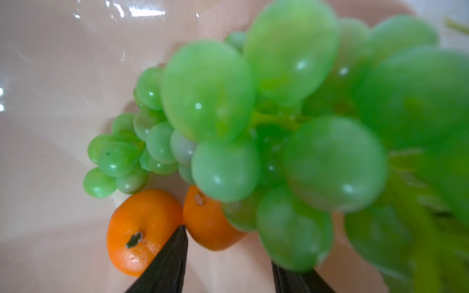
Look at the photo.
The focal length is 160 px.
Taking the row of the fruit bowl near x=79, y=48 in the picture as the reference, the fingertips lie below it.
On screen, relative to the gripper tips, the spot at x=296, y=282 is lower.
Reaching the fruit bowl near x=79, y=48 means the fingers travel 9.4 cm to the left, 9.1 cm up and 5.1 cm forward.
